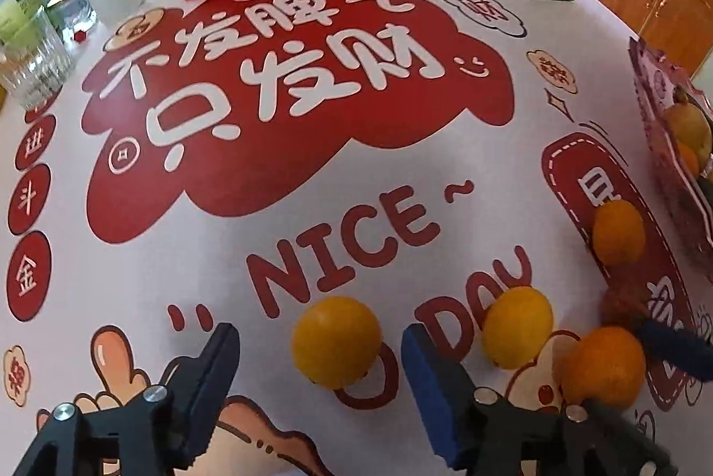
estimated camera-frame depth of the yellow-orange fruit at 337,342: 0.109m
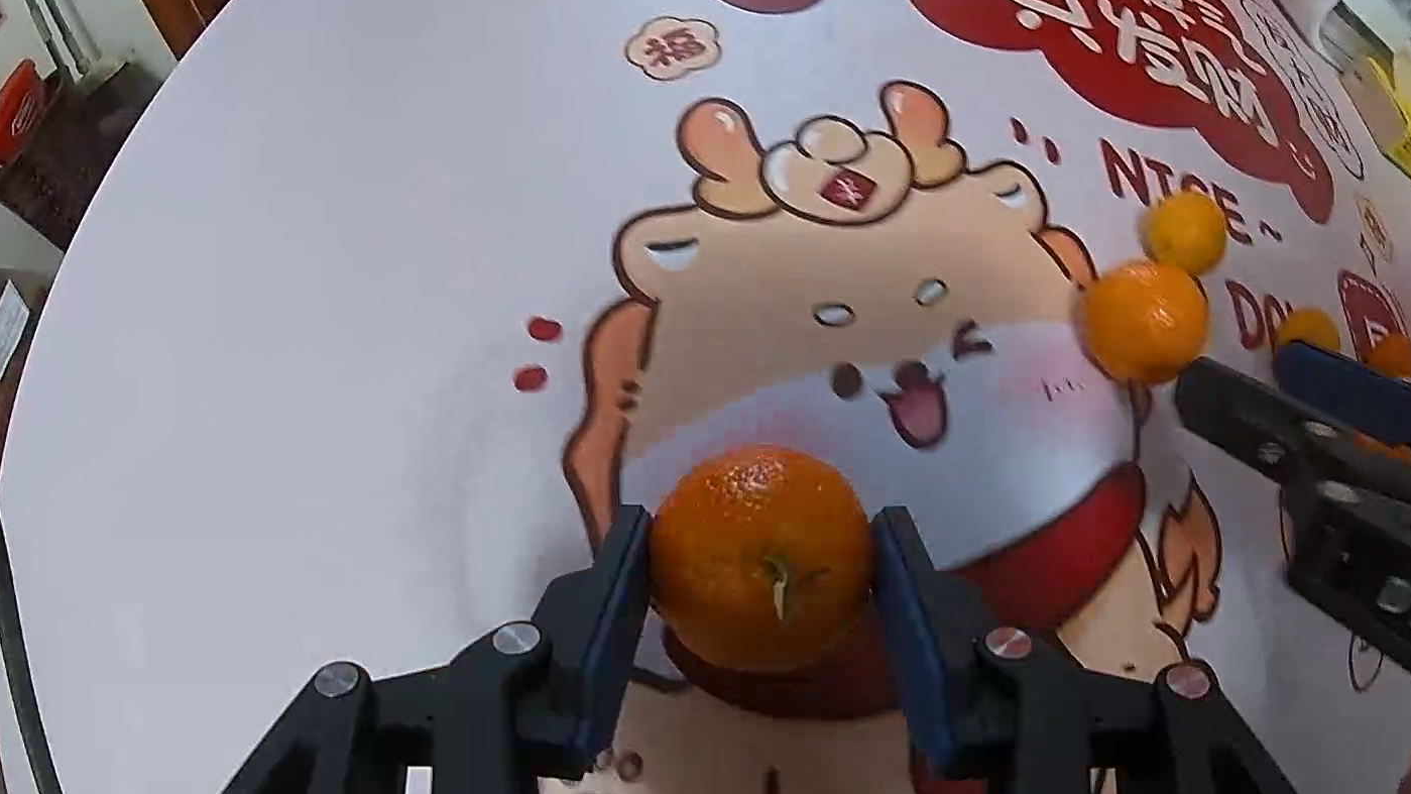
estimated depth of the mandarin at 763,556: 0.098m
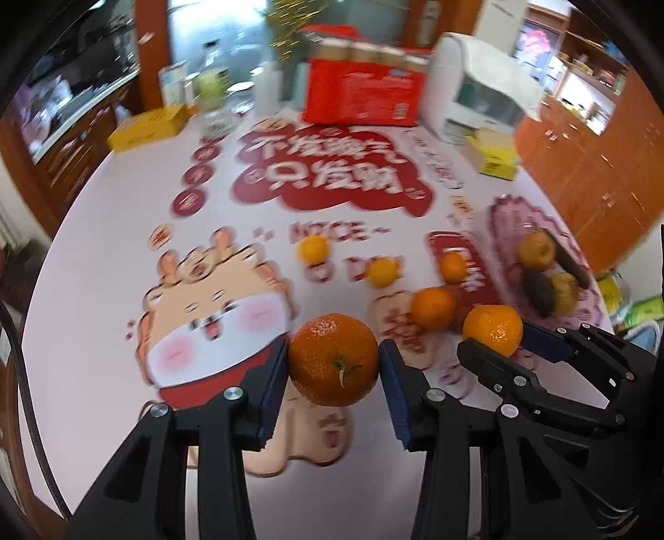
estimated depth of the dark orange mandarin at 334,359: 0.098m
